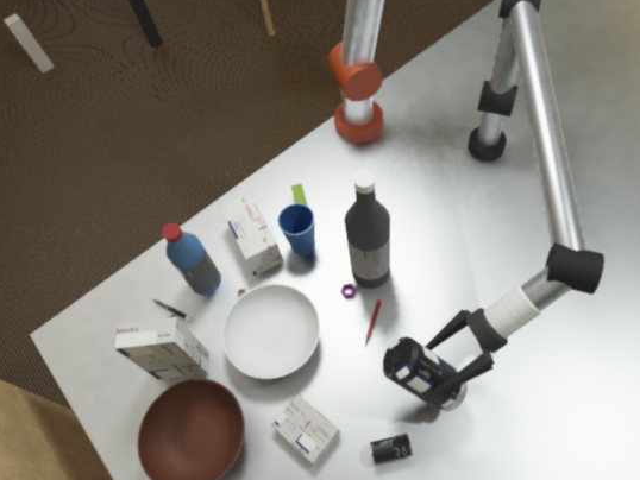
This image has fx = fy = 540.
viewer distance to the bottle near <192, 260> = 92.6 cm.
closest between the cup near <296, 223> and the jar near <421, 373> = The jar.
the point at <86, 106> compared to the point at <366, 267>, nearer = The point at <366, 267>.
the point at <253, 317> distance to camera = 99.4 cm.
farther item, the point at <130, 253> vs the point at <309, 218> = The point at <130, 253>.
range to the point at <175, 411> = 92.5 cm.
